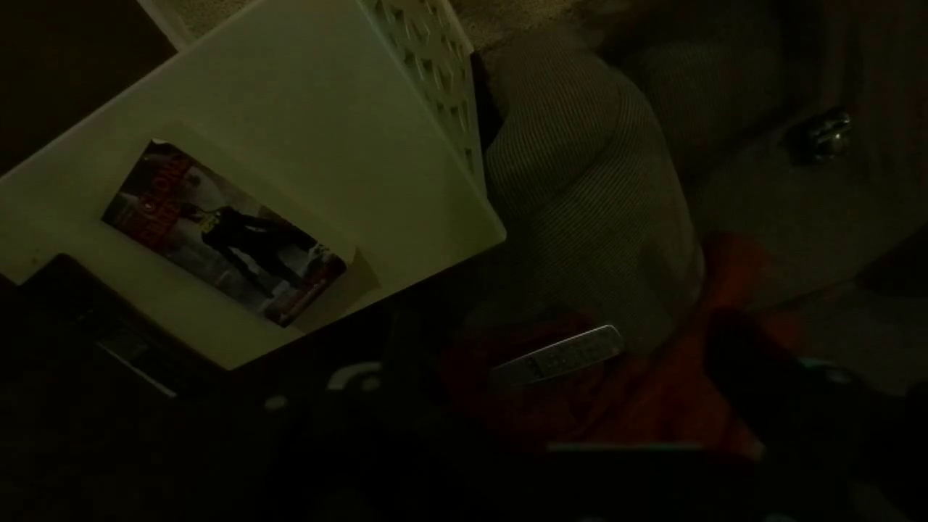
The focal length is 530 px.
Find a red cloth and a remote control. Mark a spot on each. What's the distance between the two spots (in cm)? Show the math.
Red cloth: pixel (675, 395), depth ~ 66.3 cm
Remote control: pixel (558, 359), depth ~ 62.0 cm
Gap across the image ~ 16.1 cm
Depth gap = 66.3 - 62.0 = 4.3 cm
Straight-line distance = sqrt(gap across the image**2 + depth gap**2) = sqrt(16.1**2 + 4.3**2) = 16.7 cm
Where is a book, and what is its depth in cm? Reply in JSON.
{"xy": [232, 231], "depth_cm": 43.4}
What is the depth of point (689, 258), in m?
0.707
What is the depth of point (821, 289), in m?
0.972
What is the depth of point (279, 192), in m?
0.444
